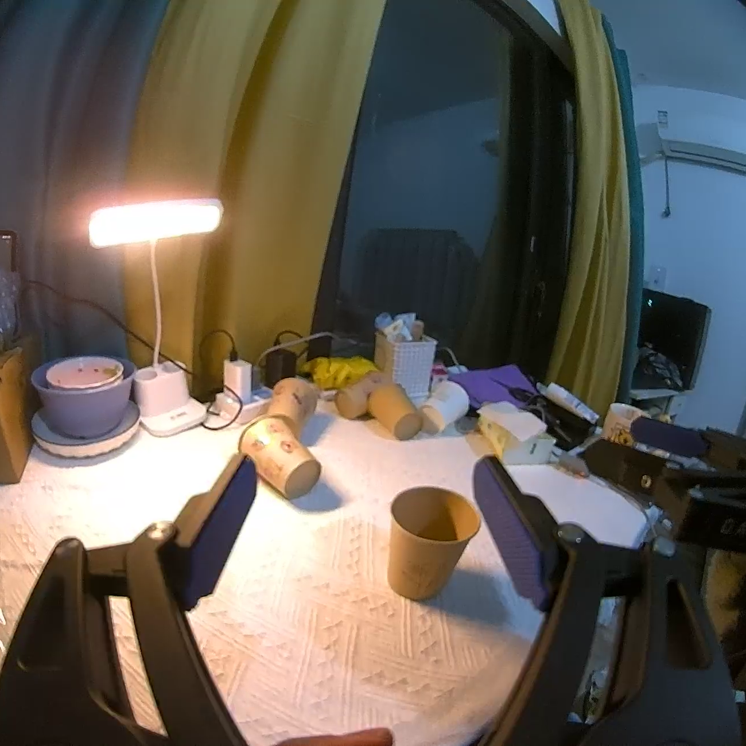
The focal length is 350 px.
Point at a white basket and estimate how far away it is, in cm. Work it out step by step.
Pixel: (408, 361)
Endpoints: (376, 364), (431, 368)
Size in the image = √((431 - 376)² + (368 - 364)²) = 55 px
Physical size ≈ 11.2 cm
Distance from the camera = focal length · physical size / size in the image = 350 · 11.2 / 55 = 71.3 cm
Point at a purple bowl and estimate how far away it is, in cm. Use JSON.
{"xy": [85, 412], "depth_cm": 33.9}
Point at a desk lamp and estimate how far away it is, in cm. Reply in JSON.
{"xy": [168, 410], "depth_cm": 48.2}
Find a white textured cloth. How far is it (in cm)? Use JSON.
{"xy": [306, 638], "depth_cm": 20.5}
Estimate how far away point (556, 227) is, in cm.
104.1
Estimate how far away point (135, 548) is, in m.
0.064
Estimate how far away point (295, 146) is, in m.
0.474
